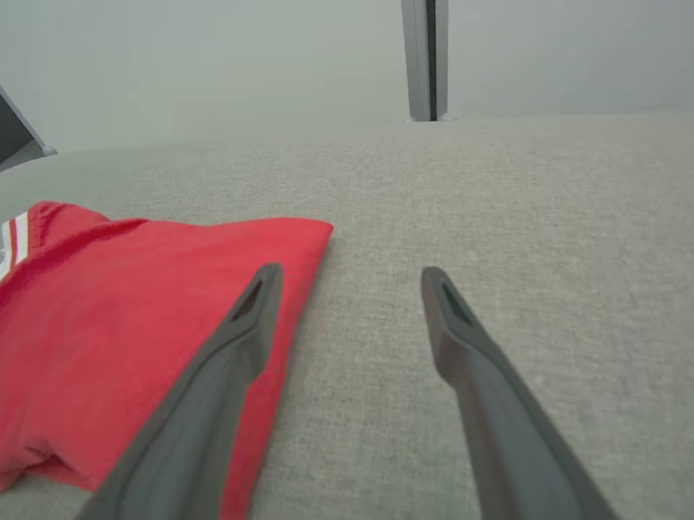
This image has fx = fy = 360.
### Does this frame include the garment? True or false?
true

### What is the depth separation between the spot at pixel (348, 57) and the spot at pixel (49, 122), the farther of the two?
278 millimetres

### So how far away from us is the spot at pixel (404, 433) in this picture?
129 millimetres

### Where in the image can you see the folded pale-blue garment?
not in frame

